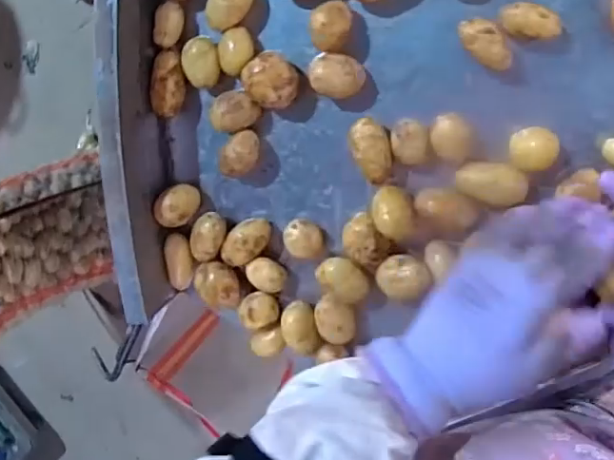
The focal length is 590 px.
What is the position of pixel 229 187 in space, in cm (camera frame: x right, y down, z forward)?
(-7.5, -4.0, 55.2)

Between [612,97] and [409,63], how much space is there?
17.9cm

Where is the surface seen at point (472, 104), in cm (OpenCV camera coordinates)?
(13.8, -11.0, 48.4)

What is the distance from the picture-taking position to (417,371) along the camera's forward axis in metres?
0.345

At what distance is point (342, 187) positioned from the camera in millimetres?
525

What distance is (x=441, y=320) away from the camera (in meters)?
0.365

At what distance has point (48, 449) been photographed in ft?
5.793

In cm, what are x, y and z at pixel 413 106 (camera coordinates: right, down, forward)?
(8.8, -10.7, 49.5)

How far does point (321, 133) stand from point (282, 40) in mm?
91

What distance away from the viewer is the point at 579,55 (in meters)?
0.440

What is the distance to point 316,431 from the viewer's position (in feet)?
1.050

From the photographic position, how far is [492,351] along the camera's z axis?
13.35 inches

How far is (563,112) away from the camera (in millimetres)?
460

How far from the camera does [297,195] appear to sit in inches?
21.00
